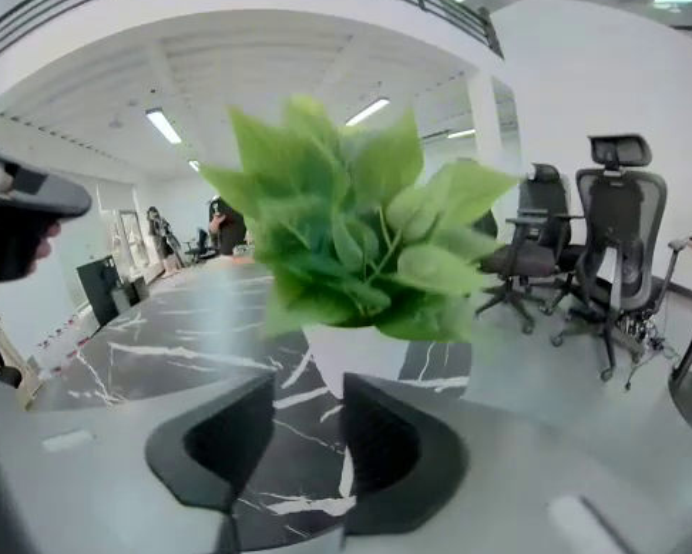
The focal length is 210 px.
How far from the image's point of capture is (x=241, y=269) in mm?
759

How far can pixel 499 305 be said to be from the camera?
165.5 centimetres

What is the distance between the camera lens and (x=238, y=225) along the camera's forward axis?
2.115m

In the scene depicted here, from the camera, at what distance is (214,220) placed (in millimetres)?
1995

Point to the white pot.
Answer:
(348, 356)
